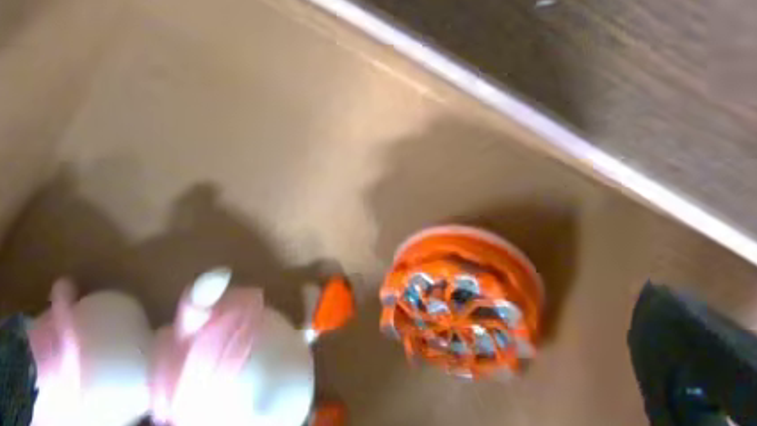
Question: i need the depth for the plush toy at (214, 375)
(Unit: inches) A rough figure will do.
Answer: ~7 inches

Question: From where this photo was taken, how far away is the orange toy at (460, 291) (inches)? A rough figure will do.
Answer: ~7 inches

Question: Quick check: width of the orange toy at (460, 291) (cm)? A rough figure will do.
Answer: ~5 centimeters

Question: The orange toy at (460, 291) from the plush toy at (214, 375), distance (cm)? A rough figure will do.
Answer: ~8 centimeters

